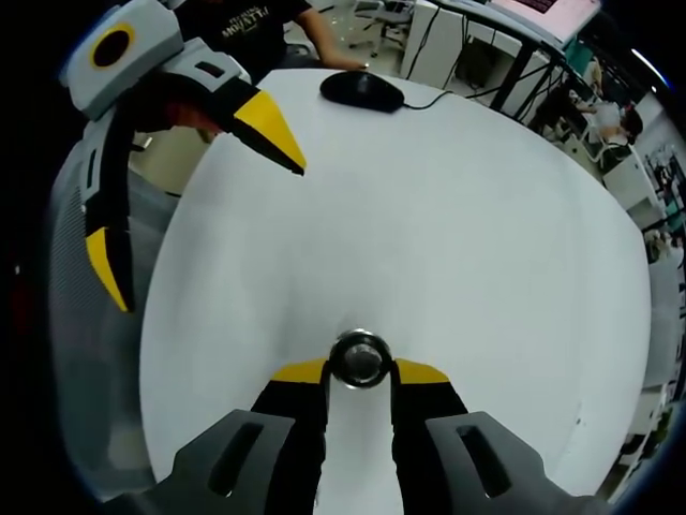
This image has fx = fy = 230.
From the lens, the washer @ (x=360, y=358) is about 11.5 centimeters away.
As for point (x=474, y=104) and point (x=218, y=373), the farther away is point (x=474, y=104).
From where the picture was taken, point (x=424, y=237) is about 19.7 centimeters away.
In camera coordinates, point (x=322, y=254) has a depth of 19.0 centimeters.
The real-world distance between the washer @ (x=360, y=358) and point (x=295, y=205) is approximately 14.7 centimeters.
